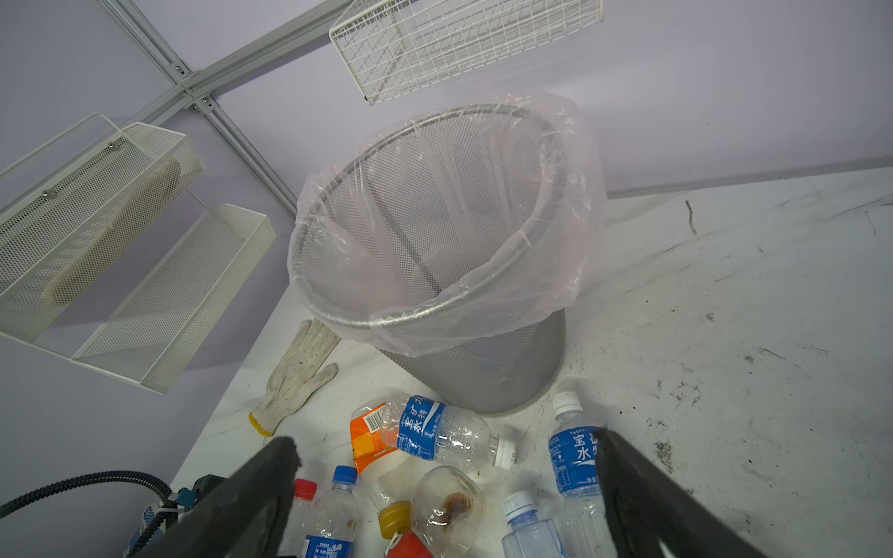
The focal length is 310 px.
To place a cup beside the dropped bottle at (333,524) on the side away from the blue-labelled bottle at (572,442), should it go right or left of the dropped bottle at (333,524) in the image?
left

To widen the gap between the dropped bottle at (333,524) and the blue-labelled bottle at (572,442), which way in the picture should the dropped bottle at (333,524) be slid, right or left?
left

